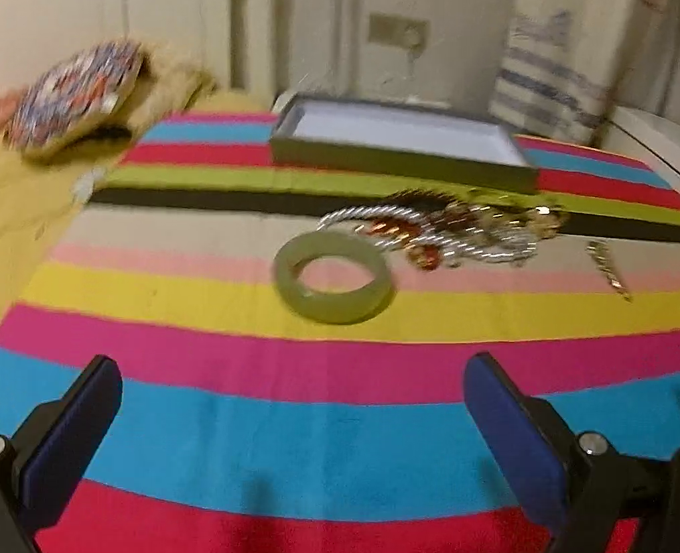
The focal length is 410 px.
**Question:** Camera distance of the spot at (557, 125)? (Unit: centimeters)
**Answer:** From the viewpoint of this photo, the spot at (557, 125) is 84.6 centimeters away.

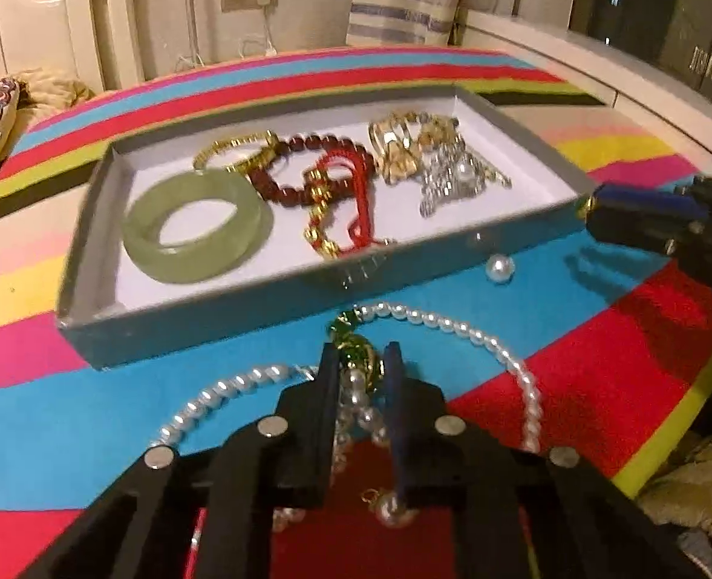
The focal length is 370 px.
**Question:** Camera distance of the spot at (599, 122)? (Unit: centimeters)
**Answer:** From the viewpoint of this photo, the spot at (599, 122) is 35.6 centimeters away.

